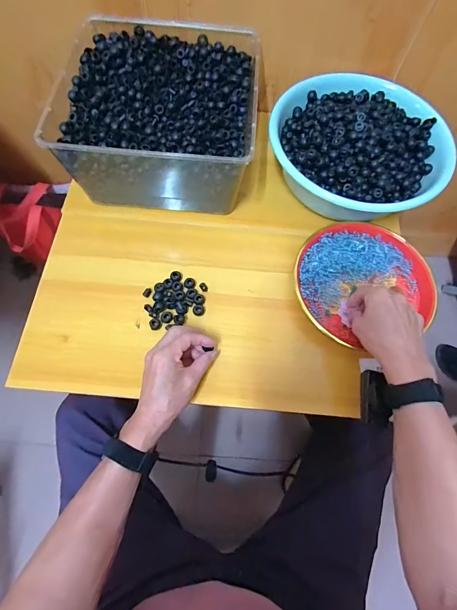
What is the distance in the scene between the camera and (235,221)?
58.7 cm

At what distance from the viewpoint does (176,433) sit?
0.86m

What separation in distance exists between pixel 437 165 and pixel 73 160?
0.56m

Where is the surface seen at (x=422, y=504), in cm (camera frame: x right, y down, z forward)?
(19.5, 20.1, 32.9)

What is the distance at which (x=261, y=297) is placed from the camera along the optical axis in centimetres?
52.3

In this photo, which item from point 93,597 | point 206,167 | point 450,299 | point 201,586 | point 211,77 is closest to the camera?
point 93,597

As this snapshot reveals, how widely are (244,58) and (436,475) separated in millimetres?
637

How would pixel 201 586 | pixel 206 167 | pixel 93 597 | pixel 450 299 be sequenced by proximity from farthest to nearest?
pixel 450 299 > pixel 206 167 > pixel 201 586 > pixel 93 597

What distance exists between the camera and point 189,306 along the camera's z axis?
50.0 cm

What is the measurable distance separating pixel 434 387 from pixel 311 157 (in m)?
0.37

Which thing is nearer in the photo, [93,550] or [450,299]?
[93,550]

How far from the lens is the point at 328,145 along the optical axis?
1.672 ft

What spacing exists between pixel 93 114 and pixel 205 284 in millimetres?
306

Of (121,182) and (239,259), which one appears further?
(239,259)

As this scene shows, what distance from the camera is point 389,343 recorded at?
400 mm

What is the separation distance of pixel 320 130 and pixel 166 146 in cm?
24.5

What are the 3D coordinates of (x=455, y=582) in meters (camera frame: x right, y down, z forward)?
(0.199, 0.242, 0.286)

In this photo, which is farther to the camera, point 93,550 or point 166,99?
point 166,99

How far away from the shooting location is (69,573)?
0.30m

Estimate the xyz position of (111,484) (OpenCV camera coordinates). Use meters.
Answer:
(-0.128, 0.195, 0.357)

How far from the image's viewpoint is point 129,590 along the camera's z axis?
1.435 ft

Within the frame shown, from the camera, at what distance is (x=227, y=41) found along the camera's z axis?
0.53 m

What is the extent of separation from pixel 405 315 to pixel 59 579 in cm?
45.9
